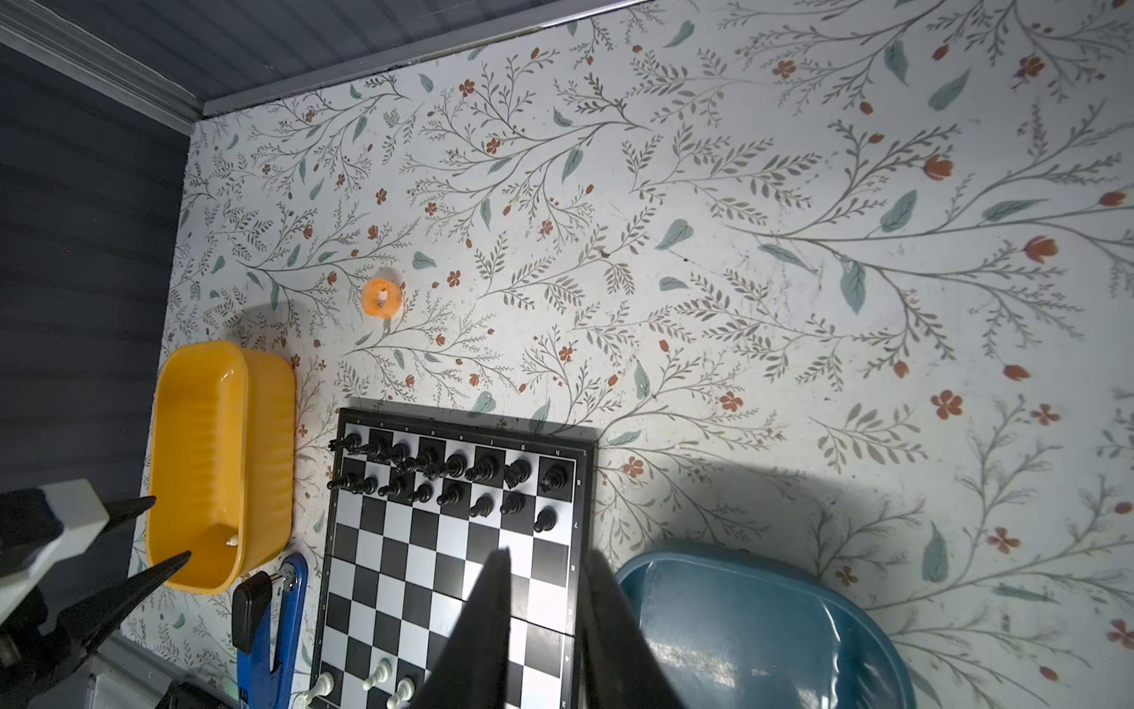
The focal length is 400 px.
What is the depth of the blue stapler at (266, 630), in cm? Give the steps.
Actual span ≈ 6.7 cm
Edge pixels: (232, 626), (299, 635)
Span in pixels = √((299 - 232)² + (635 - 626)²) = 68 px
Distance from the camera = focal length · actual span / span in pixels = 400 · 6.7 / 68 = 39.4 cm
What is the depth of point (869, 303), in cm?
27.8
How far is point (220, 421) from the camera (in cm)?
51.4
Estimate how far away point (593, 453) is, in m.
0.324
